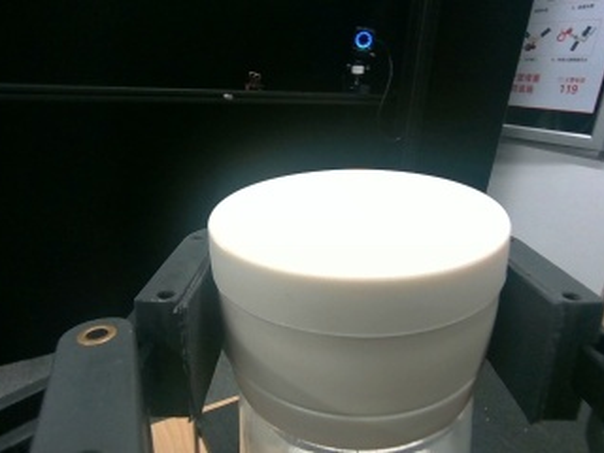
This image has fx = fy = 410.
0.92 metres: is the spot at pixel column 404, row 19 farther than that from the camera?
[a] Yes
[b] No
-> a
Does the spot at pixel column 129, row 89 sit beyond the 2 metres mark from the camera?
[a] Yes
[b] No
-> b
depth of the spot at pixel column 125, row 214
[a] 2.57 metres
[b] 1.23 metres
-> b
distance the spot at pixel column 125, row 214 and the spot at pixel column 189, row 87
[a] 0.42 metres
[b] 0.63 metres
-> a
